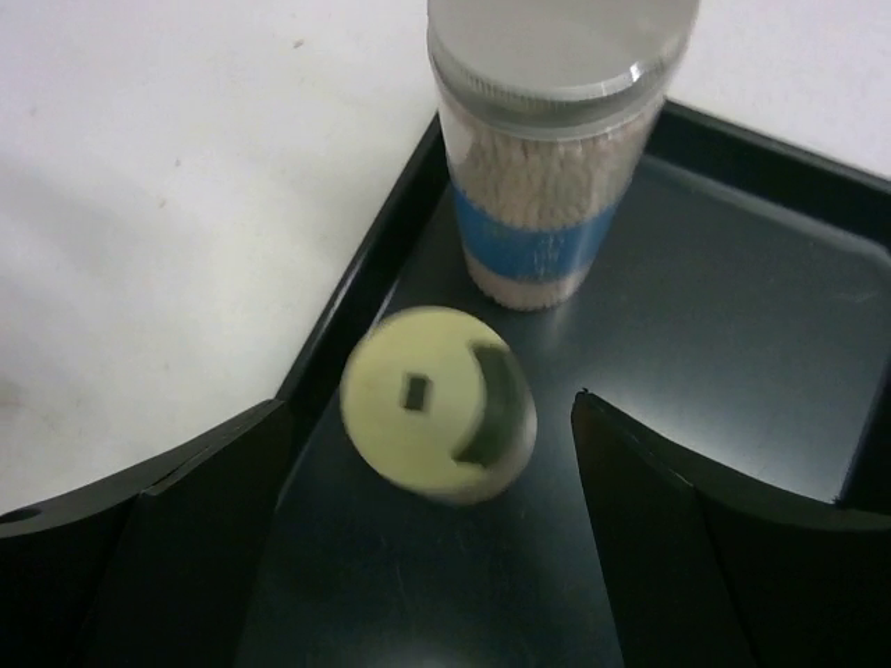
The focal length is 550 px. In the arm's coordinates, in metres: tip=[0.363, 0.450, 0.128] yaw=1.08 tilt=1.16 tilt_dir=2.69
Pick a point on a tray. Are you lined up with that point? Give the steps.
Tray: pixel (728, 319)
Spot straight below the gripper: (429, 409)
Offset right in the picture ≈ 0.122 m
Offset up in the picture ≈ 0.052 m
Picture right, in the arm's axes = (cos(yaw), sin(yaw)) = (cos(1.08), sin(1.08)) = (0.471, 0.882)
Picture up, in the arm's axes = (-sin(yaw), cos(yaw)) = (-0.882, 0.471)
Move = offset right × picture right + offset up × picture up = 0.122 × (0.471, 0.882) + 0.052 × (-0.882, 0.471) = (0.012, 0.132) m
Target = tip + move = (0.363, 0.450) + (0.012, 0.132) = (0.375, 0.582) m
Length of the move = √(0.012² + 0.132²) = 0.133 m
Lined up (within 0.02 m)? 0.133 ≥ 0.02, so no
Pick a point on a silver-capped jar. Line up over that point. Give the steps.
Silver-capped jar: pixel (552, 86)
Spot straight below the gripper: (429, 409)
Offset right in the picture ≈ 0.032 m
Offset up in the picture ≈ 0.055 m
Picture right, in the arm's axes = (cos(yaw), sin(yaw)) = (cos(1.08), sin(1.08)) = (0.471, 0.882)
Picture up, in the arm's axes = (-sin(yaw), cos(yaw)) = (-0.882, 0.471)
Move = offset right × picture right + offset up × picture up = 0.032 × (0.471, 0.882) + 0.055 × (-0.882, 0.471) = (-0.033, 0.054) m
Target = tip + move = (0.363, 0.450) + (-0.033, 0.054) = (0.330, 0.504) m
Length of the move = √((-0.033)² + 0.054²) = 0.063 m
Lined up to begin with (within 0.02 m)? 0.063 ≥ 0.02, so no
